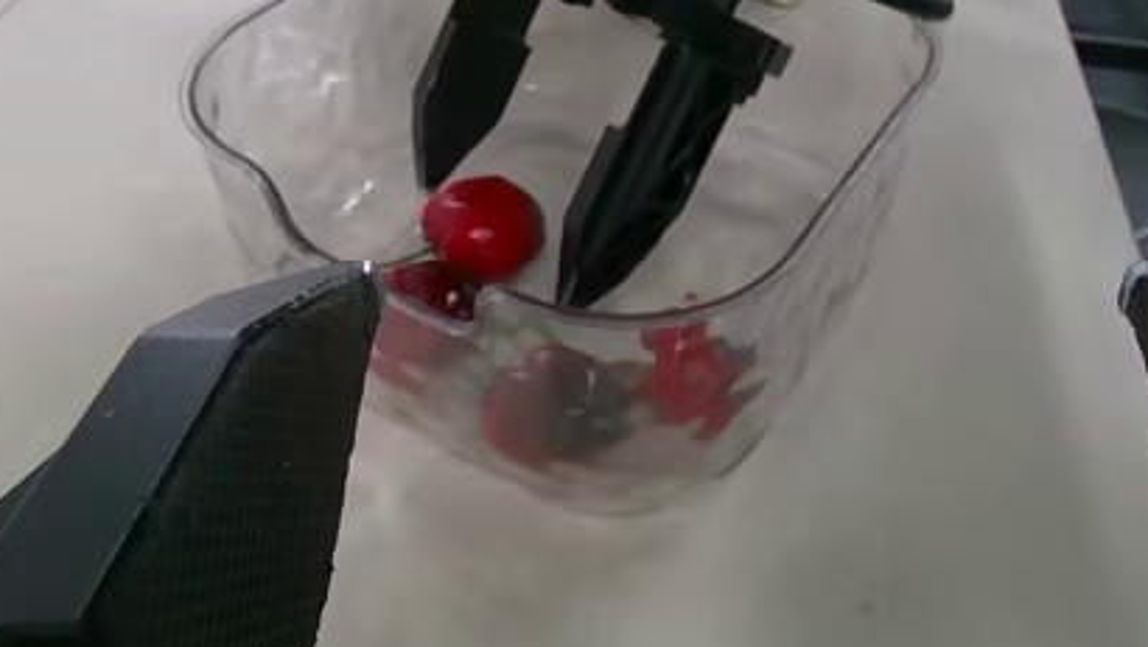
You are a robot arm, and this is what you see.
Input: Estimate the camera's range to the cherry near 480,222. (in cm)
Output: 28.3 cm.
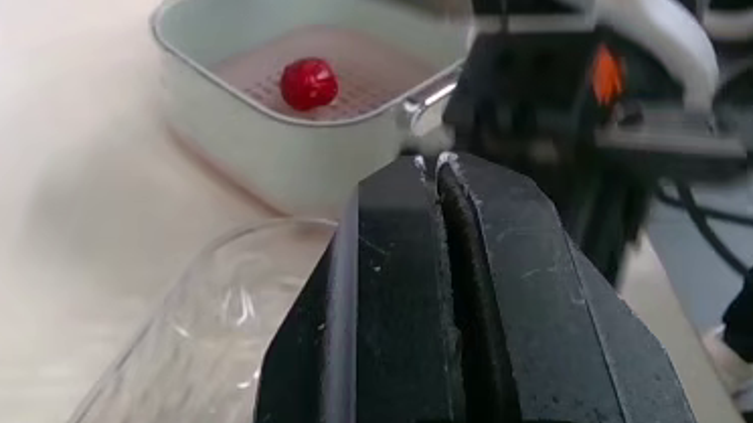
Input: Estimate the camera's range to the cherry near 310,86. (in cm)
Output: 42.9 cm.
